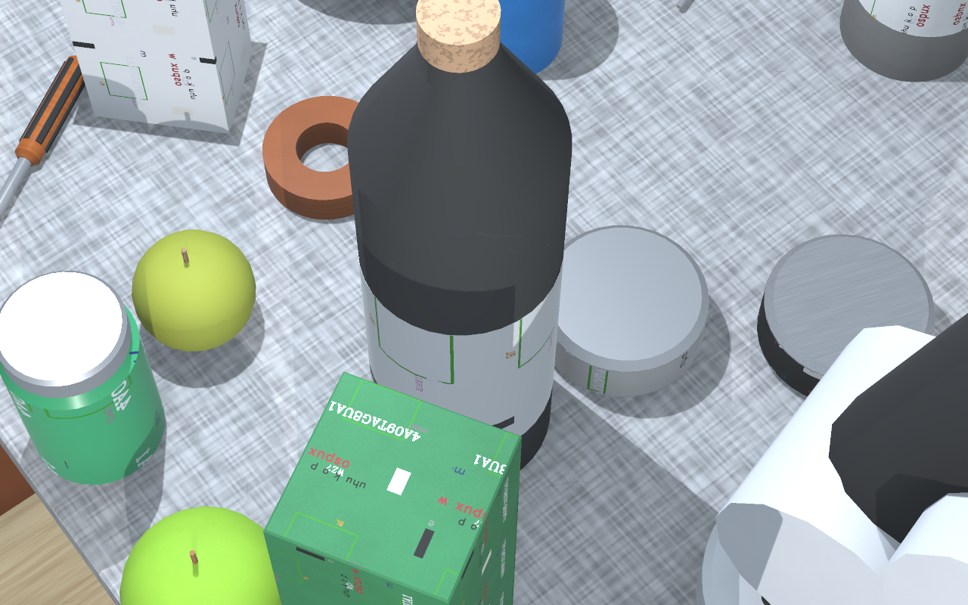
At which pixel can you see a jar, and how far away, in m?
[80, 377], 0.797 m

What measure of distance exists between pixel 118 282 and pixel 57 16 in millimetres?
184

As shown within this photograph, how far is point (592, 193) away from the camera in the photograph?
0.973 m

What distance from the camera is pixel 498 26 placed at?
639mm

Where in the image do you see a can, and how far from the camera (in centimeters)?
(836, 303), 89.9 centimeters

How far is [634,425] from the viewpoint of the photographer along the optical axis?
903mm

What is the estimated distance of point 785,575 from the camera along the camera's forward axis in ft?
2.394

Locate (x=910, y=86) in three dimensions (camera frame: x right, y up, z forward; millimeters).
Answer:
(238, 121, 1010)

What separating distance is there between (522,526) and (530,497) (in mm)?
16

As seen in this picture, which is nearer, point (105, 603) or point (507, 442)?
point (507, 442)

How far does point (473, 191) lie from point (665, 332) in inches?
9.50

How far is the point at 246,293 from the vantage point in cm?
89.6

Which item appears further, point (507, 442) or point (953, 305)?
point (953, 305)

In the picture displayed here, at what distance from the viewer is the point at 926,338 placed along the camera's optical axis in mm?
726

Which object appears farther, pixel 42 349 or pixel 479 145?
pixel 42 349

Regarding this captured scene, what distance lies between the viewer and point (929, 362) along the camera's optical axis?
627 millimetres

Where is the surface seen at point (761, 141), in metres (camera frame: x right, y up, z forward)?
(0.152, 0.088, 0.991)

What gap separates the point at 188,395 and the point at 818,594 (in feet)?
1.135

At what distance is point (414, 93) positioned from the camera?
0.661 m
